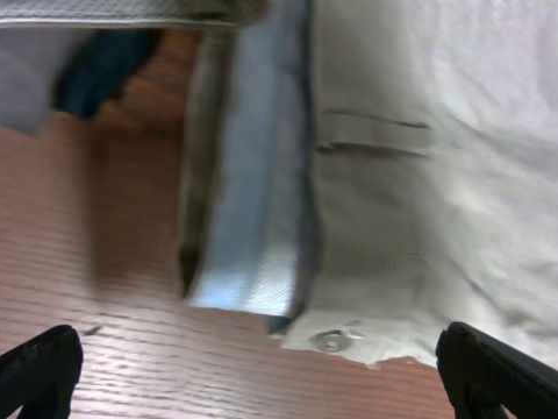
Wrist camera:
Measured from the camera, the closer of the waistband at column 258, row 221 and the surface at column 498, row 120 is the waistband at column 258, row 221.
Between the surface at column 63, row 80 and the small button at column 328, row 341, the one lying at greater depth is the small button at column 328, row 341.
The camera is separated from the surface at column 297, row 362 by 7.0 inches.
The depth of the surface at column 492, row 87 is 7.5 inches.
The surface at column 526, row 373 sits 2.8 inches from the camera.
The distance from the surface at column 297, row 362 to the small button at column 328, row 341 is 1.5 inches.
